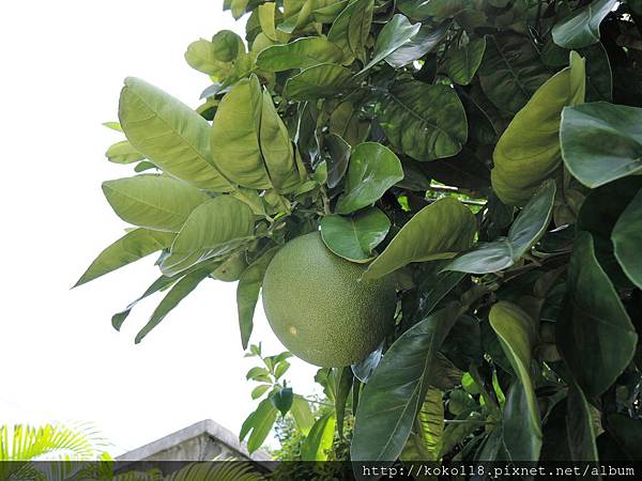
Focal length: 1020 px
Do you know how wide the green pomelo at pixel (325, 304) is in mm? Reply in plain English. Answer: My estimate is 134 millimeters.
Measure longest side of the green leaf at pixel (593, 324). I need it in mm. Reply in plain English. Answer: Around 123 millimeters long.
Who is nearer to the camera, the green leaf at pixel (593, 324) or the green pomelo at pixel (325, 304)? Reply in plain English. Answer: The green leaf, I think.
